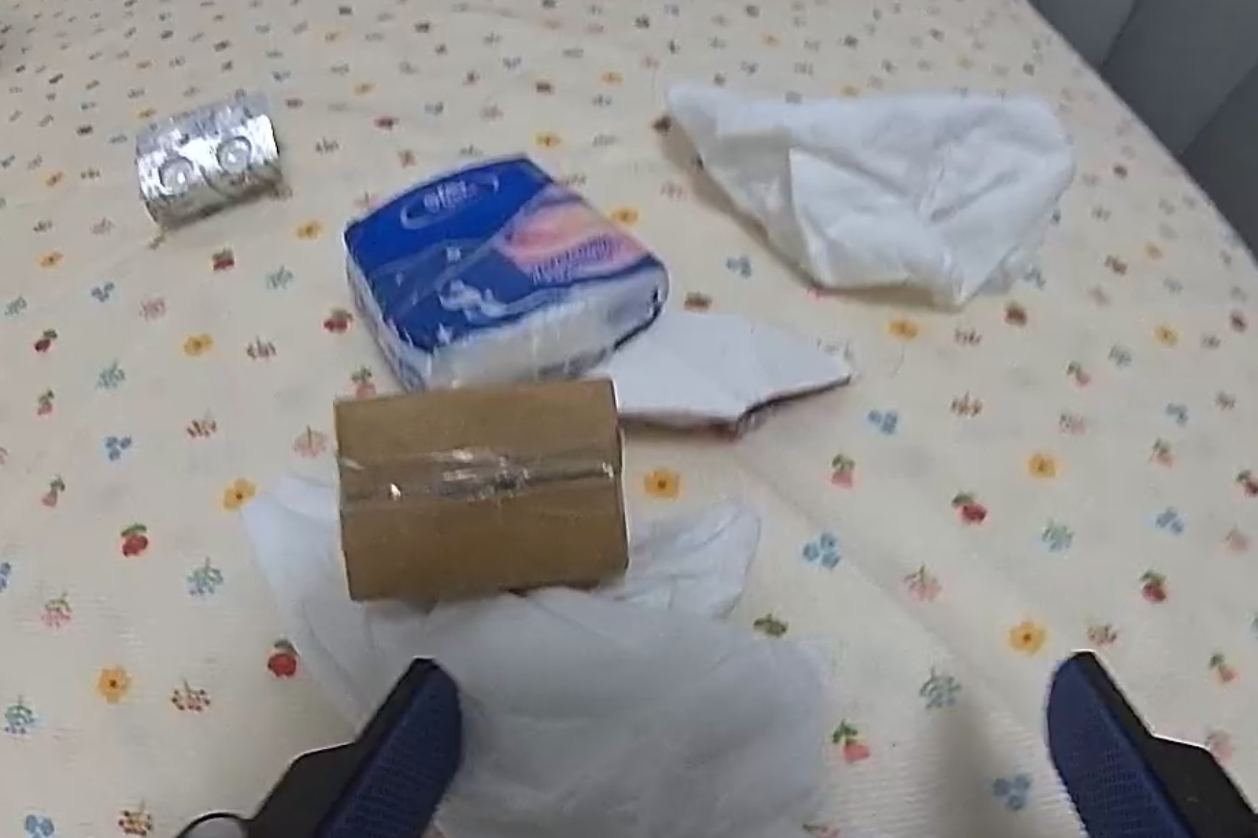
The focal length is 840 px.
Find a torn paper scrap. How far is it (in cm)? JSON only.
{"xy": [737, 374], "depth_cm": 17.1}
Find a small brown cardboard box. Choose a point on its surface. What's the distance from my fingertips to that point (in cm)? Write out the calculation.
Where the fingertips would meet: pixel (747, 661), depth ≈ 13.1 cm
Small brown cardboard box: pixel (480, 486), depth ≈ 12.3 cm
Forward = object depth − fingertip depth = 12.3 − 13.1 = -0.8 cm
Right of the fingertips ≈ -4.0 cm
Down from the fingertips ≈ -2.8 cm
Straight-line distance = √(forward² + right² + down²) = √((-0.8)² + (-4.0)² + (-2.8)²) = 4.9 cm
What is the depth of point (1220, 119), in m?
0.551
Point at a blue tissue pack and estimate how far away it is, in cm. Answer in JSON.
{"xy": [503, 270], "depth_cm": 15.9}
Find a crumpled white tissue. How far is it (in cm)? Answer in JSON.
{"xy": [640, 771], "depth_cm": 11.4}
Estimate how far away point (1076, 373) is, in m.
0.216
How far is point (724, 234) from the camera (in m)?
0.224
